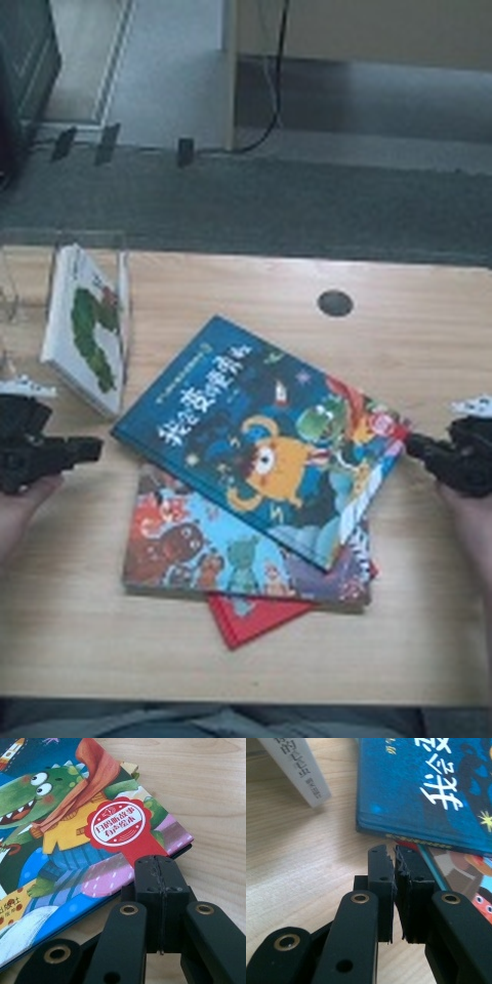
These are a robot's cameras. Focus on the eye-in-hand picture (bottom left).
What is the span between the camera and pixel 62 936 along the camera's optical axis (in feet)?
0.377

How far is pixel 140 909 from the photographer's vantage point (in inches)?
2.64

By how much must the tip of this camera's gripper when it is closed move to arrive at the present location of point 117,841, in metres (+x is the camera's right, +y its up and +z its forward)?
(-0.017, 0.015, -0.011)

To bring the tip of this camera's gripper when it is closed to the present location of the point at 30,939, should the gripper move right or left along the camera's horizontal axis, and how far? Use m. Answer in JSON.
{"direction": "left", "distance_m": 0.050}

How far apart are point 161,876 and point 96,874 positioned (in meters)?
0.029

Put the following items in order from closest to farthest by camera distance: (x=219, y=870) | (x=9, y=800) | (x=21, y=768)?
(x=219, y=870) → (x=9, y=800) → (x=21, y=768)

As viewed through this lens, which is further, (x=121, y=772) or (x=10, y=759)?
(x=10, y=759)

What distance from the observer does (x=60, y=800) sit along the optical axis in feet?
0.437

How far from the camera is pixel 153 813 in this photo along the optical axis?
10.9 centimetres

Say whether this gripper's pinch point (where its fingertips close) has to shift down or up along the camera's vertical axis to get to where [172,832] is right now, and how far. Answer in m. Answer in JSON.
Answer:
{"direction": "up", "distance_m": 0.019}

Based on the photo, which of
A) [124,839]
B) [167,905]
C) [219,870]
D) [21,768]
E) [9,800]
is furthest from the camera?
[21,768]

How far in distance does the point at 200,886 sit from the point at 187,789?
0.252 ft

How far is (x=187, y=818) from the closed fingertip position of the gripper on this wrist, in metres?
0.059

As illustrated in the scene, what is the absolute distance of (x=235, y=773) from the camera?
158 millimetres

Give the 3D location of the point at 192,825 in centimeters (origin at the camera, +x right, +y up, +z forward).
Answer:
(4.6, 2.3, 14.6)

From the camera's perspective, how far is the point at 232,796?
14.9 centimetres

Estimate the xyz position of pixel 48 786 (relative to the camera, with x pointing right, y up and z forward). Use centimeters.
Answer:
(-4.7, 4.8, 14.5)

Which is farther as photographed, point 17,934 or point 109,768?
point 109,768

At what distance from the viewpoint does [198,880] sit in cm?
12.6

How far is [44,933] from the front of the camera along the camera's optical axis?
0.087m

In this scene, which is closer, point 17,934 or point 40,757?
point 17,934

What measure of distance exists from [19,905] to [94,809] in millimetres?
59

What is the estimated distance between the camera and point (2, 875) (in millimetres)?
105

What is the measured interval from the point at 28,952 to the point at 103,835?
0.186ft

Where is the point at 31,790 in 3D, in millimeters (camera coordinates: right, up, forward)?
(-60, 46, 148)

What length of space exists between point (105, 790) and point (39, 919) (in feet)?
0.256

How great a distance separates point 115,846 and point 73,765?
0.087 metres
